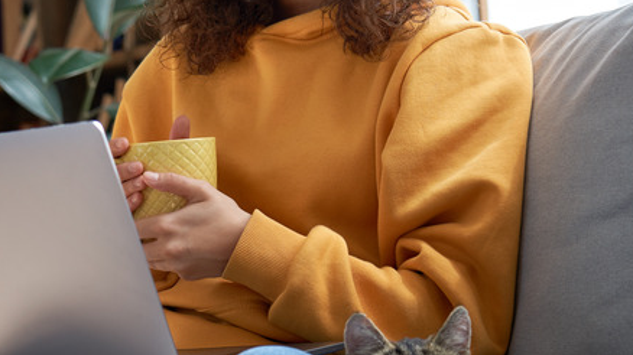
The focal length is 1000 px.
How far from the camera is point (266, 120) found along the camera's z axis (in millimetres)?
1464

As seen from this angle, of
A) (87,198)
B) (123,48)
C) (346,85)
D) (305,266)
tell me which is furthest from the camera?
(123,48)

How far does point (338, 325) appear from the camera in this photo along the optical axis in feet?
4.07

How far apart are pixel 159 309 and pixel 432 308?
0.46m

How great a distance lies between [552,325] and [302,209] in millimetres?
371

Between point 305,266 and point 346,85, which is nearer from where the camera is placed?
point 305,266

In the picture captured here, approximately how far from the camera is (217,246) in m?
1.21

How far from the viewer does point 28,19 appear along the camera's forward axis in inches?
132

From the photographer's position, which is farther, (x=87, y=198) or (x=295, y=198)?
(x=295, y=198)

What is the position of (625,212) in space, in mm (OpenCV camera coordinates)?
(362, 42, 1210)

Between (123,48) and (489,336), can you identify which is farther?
(123,48)

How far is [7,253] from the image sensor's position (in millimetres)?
934

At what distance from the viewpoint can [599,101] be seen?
1277 millimetres

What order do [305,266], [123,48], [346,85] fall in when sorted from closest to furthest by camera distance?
[305,266] → [346,85] → [123,48]

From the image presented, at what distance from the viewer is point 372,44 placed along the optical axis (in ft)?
4.58

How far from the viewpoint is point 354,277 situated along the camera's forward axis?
48.9 inches

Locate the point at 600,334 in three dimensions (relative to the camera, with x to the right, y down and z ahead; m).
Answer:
(0.33, 0.18, 1.19)

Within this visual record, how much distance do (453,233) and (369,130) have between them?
20cm

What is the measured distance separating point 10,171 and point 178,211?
0.30 metres

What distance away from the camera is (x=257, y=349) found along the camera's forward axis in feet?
3.37

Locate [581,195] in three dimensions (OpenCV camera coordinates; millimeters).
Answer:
(321, 22, 1244)

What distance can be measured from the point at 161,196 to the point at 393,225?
0.32 metres

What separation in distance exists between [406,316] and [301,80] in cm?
41
